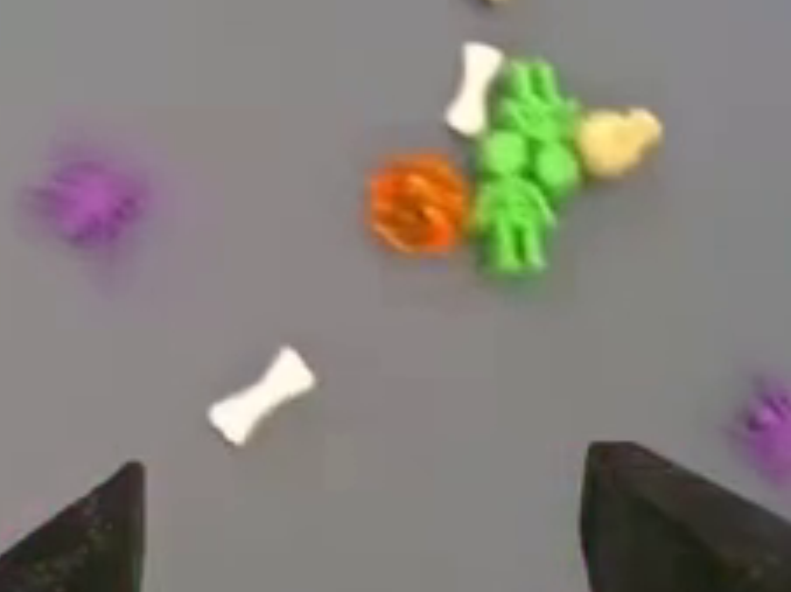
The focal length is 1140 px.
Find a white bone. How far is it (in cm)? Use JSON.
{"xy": [236, 415], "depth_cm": 24.8}
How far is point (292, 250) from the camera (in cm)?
26.6
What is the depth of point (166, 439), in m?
0.248
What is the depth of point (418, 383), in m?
0.262
